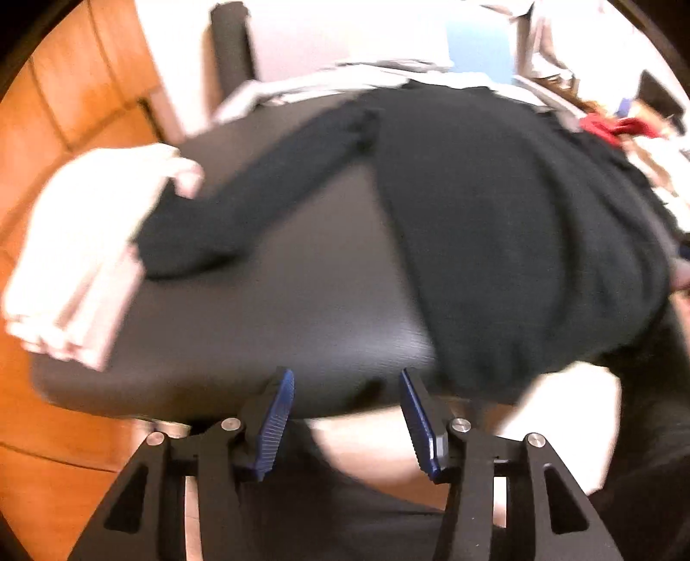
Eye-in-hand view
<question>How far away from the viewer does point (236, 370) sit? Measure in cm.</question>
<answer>14.8 centimeters.</answer>
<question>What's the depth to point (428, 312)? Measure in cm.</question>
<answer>15.0 centimeters.</answer>
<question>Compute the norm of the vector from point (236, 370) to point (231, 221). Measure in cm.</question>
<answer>13.9 centimeters.</answer>
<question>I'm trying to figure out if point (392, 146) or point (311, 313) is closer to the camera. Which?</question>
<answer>Point (311, 313).</answer>
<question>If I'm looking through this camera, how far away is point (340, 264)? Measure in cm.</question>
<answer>17.9 centimeters.</answer>
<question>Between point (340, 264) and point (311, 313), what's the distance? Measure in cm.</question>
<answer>4.1 centimeters.</answer>
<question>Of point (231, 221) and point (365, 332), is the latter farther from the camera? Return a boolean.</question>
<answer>False</answer>
